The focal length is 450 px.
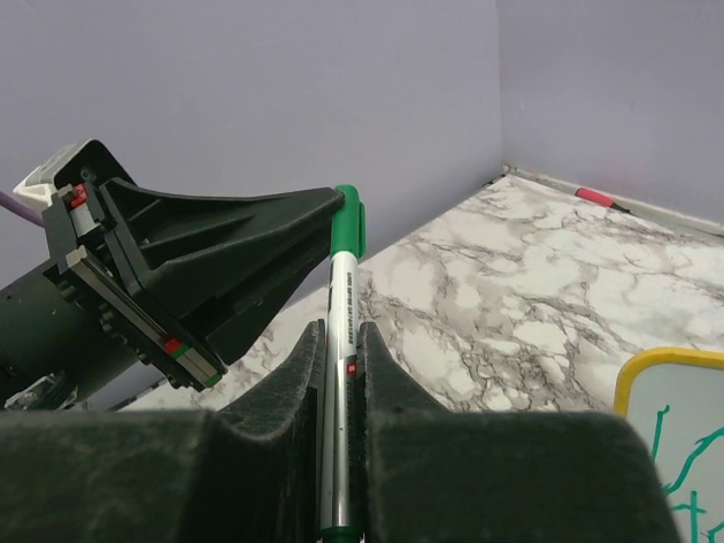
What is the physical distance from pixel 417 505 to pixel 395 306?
1.756 ft

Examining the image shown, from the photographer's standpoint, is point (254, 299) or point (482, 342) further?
point (482, 342)

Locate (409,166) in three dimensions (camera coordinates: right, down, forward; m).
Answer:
(0.073, -0.160, 0.686)

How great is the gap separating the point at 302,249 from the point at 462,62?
591 mm

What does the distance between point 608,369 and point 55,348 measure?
0.441m

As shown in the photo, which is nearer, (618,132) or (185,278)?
(185,278)

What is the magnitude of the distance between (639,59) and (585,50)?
7.3 centimetres

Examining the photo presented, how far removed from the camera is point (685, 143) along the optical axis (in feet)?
1.779

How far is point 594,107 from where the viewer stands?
2.023 ft

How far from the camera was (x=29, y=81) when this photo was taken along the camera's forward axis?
402 mm

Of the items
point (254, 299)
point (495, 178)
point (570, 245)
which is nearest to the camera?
point (254, 299)

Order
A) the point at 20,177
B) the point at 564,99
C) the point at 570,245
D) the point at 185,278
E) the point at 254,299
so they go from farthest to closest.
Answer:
1. the point at 564,99
2. the point at 570,245
3. the point at 20,177
4. the point at 254,299
5. the point at 185,278

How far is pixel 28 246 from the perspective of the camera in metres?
0.453

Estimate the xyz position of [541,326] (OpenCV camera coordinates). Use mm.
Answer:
(196, 59, 486)

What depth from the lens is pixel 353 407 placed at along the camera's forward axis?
0.362 feet

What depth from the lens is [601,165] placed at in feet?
2.139

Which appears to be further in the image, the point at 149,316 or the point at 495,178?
the point at 495,178

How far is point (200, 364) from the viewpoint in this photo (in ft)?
0.596

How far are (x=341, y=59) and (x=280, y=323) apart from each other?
0.341m

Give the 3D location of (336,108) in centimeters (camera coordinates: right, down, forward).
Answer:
(-3.3, -20.9, 58.1)

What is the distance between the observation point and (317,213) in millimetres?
178

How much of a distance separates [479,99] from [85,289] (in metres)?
0.689

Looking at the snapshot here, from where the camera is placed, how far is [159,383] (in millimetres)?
572
